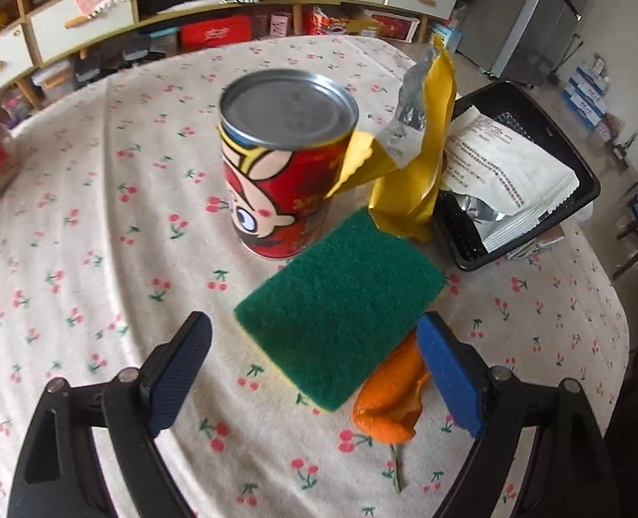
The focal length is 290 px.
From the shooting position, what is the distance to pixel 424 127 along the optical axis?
12.0cm

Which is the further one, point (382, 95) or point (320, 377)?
point (382, 95)

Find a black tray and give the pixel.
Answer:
(587, 188)

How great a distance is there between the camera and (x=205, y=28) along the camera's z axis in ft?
2.398

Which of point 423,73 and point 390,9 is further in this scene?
point 390,9

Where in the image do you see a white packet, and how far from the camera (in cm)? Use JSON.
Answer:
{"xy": [507, 171], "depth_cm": 13.1}

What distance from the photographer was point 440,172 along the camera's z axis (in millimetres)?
146

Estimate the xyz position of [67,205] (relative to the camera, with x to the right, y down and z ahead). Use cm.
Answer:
(-17.0, -3.2, 13.5)

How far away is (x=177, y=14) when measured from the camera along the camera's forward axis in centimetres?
59.7

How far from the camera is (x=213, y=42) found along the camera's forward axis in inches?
31.33

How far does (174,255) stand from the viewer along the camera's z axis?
5.64 inches

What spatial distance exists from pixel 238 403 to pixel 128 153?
0.593 ft

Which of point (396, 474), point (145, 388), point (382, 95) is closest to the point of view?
point (145, 388)

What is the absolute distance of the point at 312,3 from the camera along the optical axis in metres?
0.777

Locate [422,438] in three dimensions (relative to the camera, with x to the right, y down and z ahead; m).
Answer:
(0.055, 0.097, 0.123)

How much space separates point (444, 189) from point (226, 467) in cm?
18.3

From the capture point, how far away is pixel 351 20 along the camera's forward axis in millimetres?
852

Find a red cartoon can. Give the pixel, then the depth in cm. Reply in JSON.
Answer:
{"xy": [286, 166], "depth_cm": 8.8}

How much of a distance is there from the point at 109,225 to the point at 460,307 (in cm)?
21.9

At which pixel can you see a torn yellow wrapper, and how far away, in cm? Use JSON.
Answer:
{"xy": [411, 157], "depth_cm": 10.9}

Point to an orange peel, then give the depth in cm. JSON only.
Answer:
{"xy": [393, 400], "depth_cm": 11.6}

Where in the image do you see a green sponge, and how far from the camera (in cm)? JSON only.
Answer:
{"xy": [339, 310], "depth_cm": 11.7}

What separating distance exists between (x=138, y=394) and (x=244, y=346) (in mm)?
71
